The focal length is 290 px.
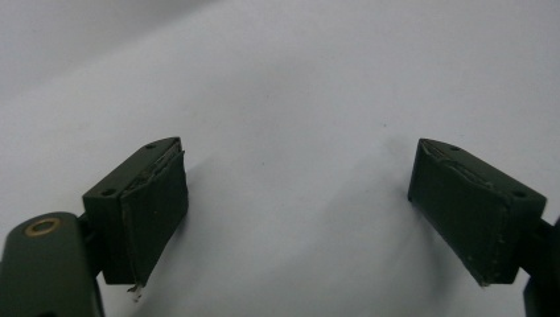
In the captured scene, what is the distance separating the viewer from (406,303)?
0.089 m

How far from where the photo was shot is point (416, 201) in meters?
0.092

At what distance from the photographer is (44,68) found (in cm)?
12.7

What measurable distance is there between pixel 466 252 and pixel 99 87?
145mm

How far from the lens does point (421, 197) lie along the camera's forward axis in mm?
85

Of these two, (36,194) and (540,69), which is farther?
(540,69)

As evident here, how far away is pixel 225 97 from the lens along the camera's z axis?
0.122m

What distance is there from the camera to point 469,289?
0.091m

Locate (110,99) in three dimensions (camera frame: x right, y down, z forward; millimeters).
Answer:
(-72, -25, 120)

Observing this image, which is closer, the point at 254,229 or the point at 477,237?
the point at 477,237

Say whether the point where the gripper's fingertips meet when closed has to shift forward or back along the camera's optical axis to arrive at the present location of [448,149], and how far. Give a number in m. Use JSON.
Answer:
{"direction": "back", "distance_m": 0.028}

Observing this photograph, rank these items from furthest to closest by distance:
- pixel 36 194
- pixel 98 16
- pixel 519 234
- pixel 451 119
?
pixel 98 16 > pixel 451 119 > pixel 36 194 > pixel 519 234

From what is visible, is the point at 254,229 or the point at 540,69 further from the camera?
the point at 540,69

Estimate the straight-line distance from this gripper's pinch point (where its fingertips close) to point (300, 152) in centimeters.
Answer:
0.5

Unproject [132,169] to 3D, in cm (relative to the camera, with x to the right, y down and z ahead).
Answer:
(-3.6, 0.3, 7.0)

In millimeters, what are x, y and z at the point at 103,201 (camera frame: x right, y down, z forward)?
(-37, 9, 59)

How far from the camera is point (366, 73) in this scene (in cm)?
12.8

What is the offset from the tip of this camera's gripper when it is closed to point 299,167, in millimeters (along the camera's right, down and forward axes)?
(2, 8, 1)

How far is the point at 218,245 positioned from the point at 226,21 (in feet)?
0.349

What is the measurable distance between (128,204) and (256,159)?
2.16 inches

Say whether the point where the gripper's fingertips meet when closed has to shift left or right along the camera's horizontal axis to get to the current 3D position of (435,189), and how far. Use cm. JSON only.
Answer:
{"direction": "right", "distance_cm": 3.8}

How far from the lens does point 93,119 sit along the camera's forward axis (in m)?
0.116

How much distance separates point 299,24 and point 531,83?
0.109 metres

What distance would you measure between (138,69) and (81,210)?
0.068m

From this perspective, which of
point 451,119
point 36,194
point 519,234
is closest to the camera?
point 519,234

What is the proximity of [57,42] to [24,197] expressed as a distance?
0.083 meters

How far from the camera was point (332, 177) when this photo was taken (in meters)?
0.107
